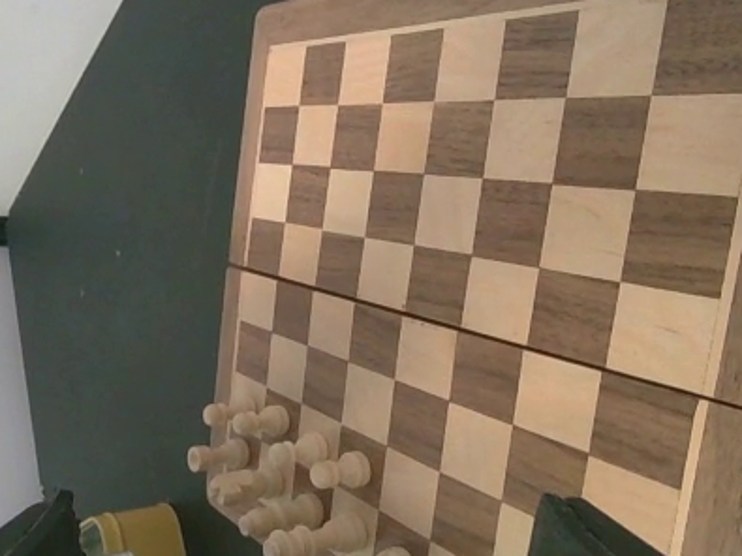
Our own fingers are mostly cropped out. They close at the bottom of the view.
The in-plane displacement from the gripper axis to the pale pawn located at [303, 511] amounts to 0.1 in right and 6.9 in down.
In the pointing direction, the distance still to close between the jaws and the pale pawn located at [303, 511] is 7.6 in.
